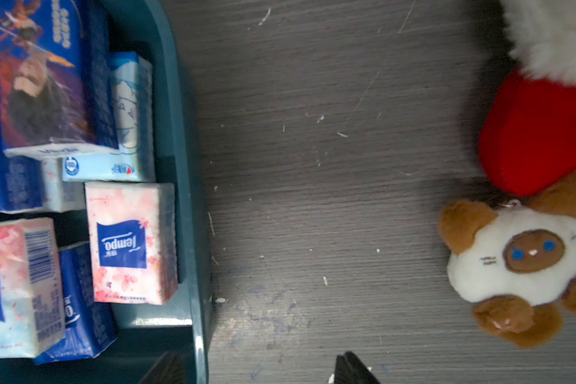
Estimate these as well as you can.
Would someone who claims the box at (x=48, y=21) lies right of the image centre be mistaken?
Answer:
Yes.
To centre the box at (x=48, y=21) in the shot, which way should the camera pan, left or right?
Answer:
Left.
